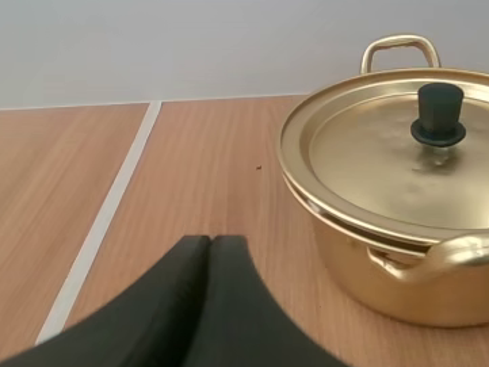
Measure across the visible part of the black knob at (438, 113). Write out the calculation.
Actual span ~ 3.3 cm
Opposite edges: (438, 83), (438, 146)
Apparent span = 146 - 83 = 63 px
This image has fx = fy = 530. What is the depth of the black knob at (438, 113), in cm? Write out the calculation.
Depth = focal length * actual span / apparent span = 530 * 3.3 / 63 = 27.8 cm
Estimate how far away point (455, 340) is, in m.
0.256
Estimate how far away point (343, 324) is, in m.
0.270
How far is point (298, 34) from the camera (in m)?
0.468
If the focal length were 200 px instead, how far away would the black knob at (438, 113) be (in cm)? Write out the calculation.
Depth = focal length * actual span / apparent span = 200 * 3.3 / 63 = 10.5 cm
